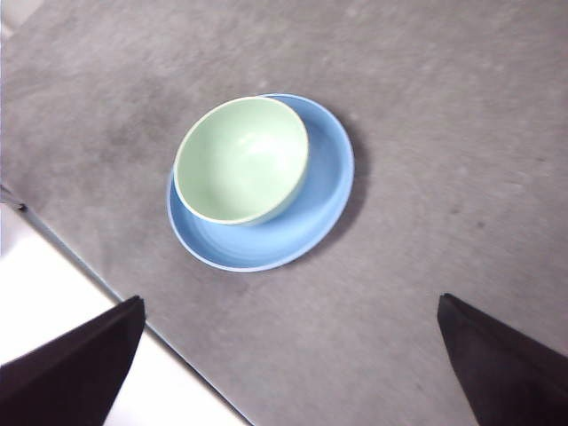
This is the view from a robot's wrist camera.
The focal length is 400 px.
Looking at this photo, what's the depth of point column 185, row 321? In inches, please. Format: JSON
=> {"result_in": 15.6}
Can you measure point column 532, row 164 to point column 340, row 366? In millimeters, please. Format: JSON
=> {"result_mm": 246}
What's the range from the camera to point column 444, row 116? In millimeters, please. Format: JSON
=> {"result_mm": 398}
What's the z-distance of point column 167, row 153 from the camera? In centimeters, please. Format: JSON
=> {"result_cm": 48.3}
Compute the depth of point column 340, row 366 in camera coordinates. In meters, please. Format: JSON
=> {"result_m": 0.341}
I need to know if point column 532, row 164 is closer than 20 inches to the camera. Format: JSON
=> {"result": true}
